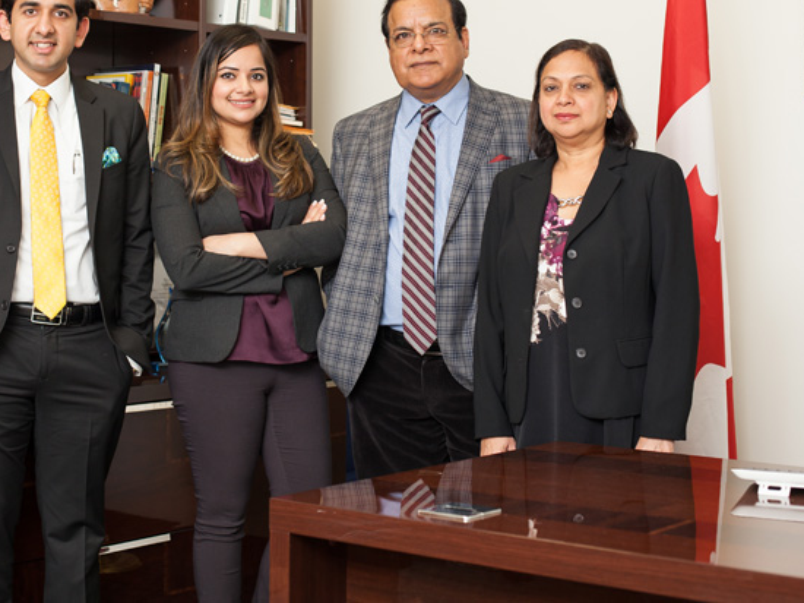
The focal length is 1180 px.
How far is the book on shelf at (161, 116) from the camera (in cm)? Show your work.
Edges: (163, 72), (153, 159)
True span: about 26.2 cm
Span in pixels = sqrt((163 - 153)^2 + (159 - 72)^2) = 88 px
Depth = focal length * true span / span in pixels = 1180 * 26.2 / 88 = 351.3 cm
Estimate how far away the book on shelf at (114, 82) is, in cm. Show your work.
Edges: (86, 76), (133, 92)
True span: about 14.7 cm
Span in pixels = sqrt((133 - 86)^2 + (92 - 76)^2) = 50 px
Depth = focal length * true span / span in pixels = 1180 * 14.7 / 50 = 346.9 cm
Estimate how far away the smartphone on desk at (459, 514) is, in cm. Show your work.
Edges: (417, 509), (495, 516)
True span: about 9.5 cm
Span in pixels = sqrt((495 - 417)^2 + (516 - 509)^2) = 78 px
Depth = focal length * true span / span in pixels = 1180 * 9.5 / 78 = 143.7 cm
